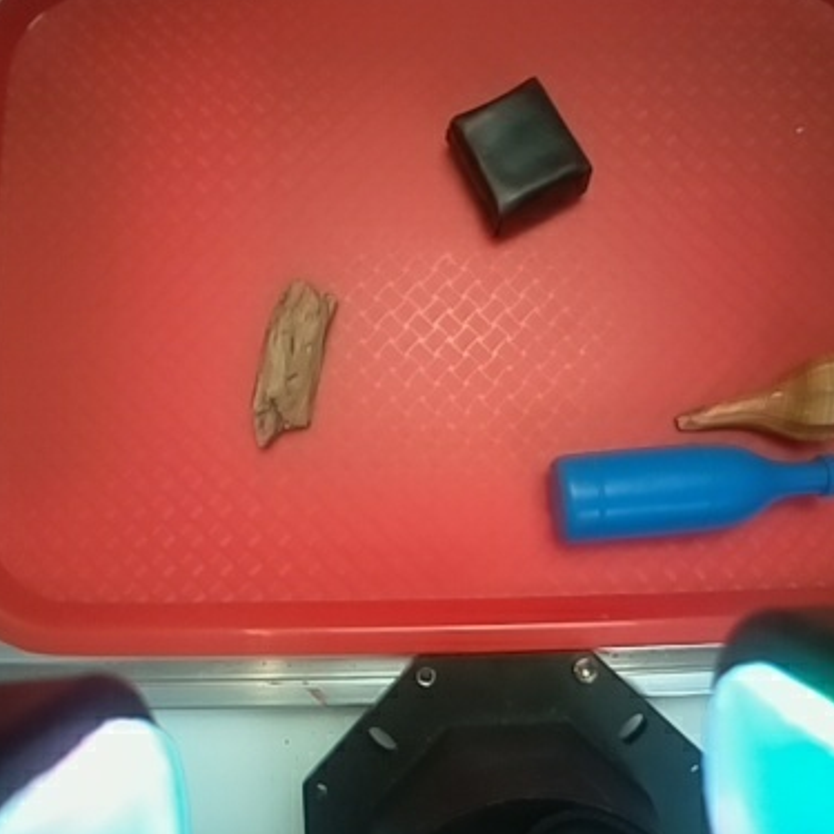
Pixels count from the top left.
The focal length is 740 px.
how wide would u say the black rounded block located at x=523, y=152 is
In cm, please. 4.2 centimetres, roughly.
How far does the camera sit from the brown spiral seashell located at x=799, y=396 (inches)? About 10.9 inches from the camera.
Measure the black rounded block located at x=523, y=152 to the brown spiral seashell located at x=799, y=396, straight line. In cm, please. Around 14.0 centimetres.
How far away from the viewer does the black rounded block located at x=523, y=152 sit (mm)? The depth is 274 millimetres.
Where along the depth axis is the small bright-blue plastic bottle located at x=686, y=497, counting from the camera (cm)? Close to 26.6 centimetres.
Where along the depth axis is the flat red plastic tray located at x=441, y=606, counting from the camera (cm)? Roughly 28.0 centimetres.
